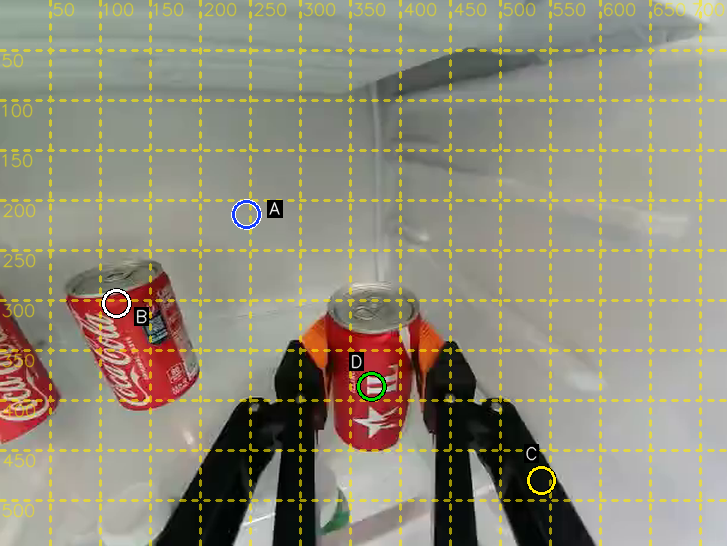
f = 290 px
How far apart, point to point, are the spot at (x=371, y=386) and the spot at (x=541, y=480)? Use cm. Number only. 9.6
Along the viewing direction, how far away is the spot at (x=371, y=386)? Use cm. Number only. 16.8
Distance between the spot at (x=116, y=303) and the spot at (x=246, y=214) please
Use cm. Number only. 17.0
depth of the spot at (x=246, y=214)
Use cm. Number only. 33.2
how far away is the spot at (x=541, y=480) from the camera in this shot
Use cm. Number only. 8.9
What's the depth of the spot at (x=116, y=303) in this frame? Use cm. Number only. 18.6
